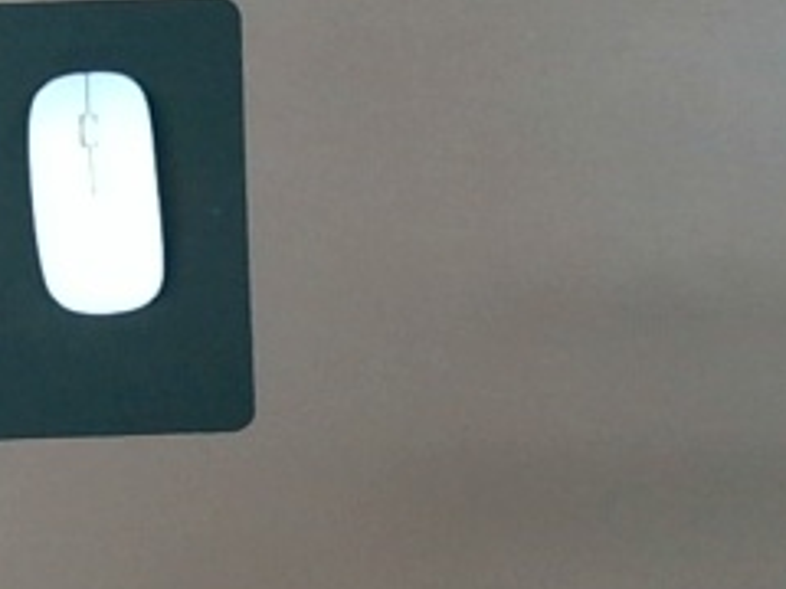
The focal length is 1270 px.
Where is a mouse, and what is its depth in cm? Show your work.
Location: (93, 116)
Edges: (87, 74), (102, 315)
Span in the image = sqrt((102 - 87)^2 + (315 - 74)^2) = 241 px
True span: about 11.5 cm
Depth = focal length * true span / span in the image = 1270 * 11.5 / 241 = 60.6 cm
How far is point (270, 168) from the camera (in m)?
0.609
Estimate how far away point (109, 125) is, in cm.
60.1
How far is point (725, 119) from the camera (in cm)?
60.8
